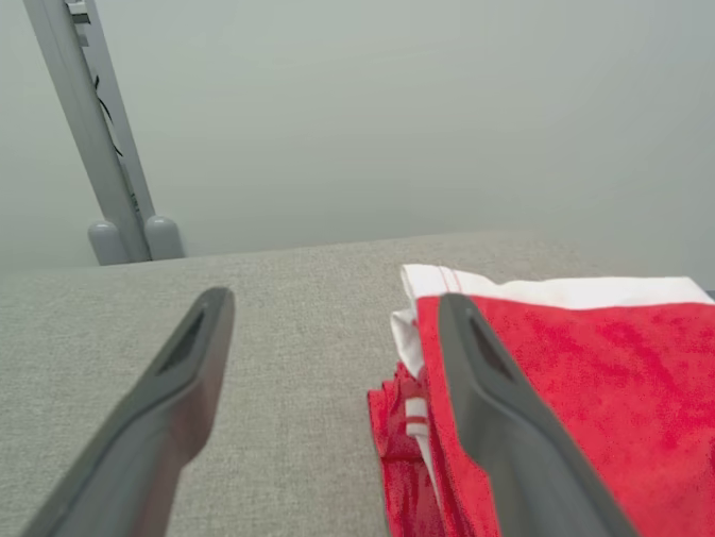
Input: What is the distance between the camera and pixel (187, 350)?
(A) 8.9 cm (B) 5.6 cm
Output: (A) 8.9 cm
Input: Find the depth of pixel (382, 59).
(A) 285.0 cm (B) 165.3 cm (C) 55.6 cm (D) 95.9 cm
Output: (C) 55.6 cm
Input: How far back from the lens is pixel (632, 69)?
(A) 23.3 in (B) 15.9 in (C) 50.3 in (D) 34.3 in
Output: (A) 23.3 in
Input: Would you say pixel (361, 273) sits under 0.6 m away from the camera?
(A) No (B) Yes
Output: (B) Yes
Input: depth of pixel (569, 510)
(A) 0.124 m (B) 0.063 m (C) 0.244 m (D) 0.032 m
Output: (B) 0.063 m
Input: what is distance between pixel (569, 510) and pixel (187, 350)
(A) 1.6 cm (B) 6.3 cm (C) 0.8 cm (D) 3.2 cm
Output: (B) 6.3 cm
